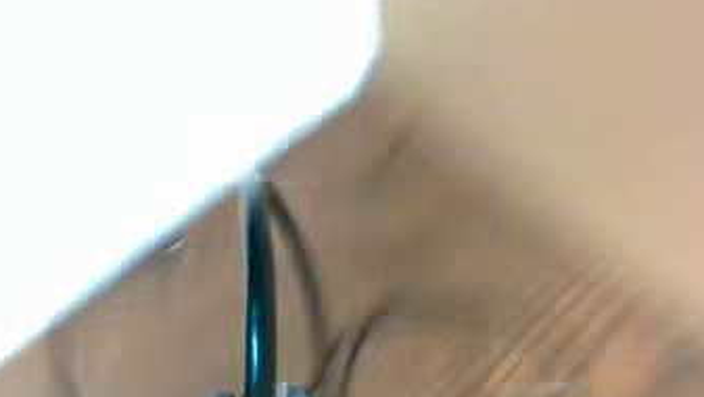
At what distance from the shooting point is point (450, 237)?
0.564 metres

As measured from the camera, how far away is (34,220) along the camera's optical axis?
462 mm

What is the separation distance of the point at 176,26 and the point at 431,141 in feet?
0.837

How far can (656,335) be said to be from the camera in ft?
1.674

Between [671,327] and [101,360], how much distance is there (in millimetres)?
425

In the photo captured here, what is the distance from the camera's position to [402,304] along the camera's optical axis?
0.533 meters

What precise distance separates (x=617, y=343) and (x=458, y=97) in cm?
21.5

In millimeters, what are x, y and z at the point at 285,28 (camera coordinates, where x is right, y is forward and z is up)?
(-54, 538, 134)

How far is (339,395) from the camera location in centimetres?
49.5

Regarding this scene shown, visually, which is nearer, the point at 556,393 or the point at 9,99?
the point at 9,99

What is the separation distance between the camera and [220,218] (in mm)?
587

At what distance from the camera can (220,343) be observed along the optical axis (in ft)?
1.716

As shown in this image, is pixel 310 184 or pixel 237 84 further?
pixel 310 184

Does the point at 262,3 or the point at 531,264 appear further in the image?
the point at 531,264

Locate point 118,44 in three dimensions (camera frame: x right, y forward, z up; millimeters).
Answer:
(-153, 430, 101)

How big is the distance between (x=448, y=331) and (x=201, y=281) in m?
0.201

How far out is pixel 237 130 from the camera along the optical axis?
573mm
